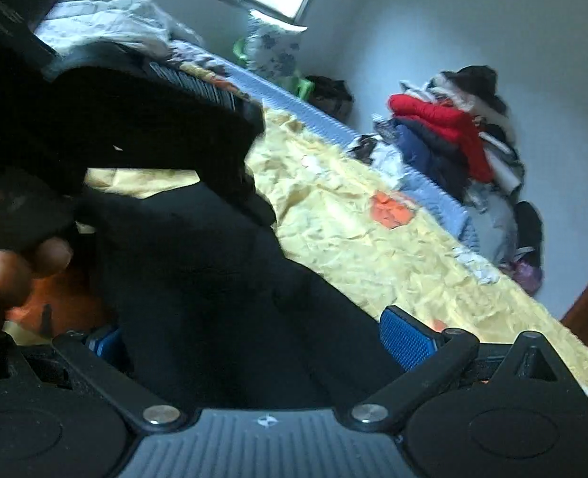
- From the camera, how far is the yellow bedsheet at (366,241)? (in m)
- 0.43 metres
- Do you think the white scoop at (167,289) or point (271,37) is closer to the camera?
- I can't find the white scoop in this picture.
